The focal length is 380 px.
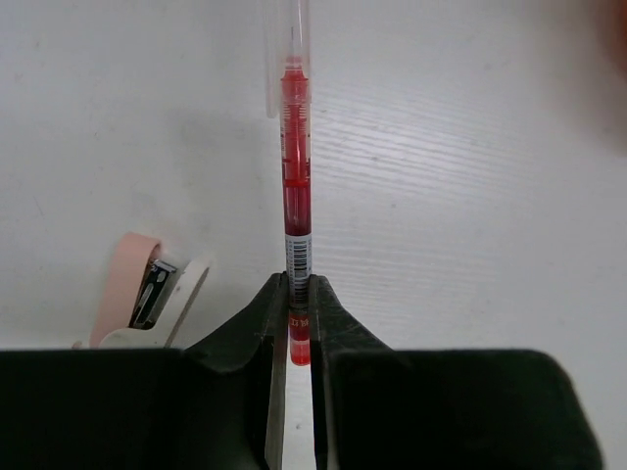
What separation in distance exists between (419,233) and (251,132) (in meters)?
0.11

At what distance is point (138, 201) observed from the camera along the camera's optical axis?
0.19m

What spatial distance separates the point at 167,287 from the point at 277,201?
0.07 metres

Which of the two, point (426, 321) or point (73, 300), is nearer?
point (73, 300)

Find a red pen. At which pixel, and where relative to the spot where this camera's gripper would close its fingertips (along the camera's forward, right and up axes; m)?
[297,185], offset (-0.022, 0.000, 0.034)

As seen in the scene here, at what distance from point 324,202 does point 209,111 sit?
0.07m

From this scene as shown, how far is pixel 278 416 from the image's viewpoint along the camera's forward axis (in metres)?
0.09

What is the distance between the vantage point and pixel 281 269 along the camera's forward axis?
0.667 feet

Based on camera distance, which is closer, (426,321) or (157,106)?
(157,106)

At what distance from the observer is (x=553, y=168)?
0.22m

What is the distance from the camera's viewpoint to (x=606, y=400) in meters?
0.23

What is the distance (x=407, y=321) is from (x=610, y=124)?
0.17m

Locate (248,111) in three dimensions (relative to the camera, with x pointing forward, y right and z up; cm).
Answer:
(19.8, -3.5, 6.7)

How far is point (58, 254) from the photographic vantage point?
188 mm

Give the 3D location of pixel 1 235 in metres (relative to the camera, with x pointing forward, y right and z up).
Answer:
(0.184, -0.153, 0.002)

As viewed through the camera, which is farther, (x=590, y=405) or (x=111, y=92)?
(x=590, y=405)

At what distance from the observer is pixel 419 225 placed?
0.697 ft

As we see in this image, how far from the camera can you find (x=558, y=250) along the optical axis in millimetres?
225
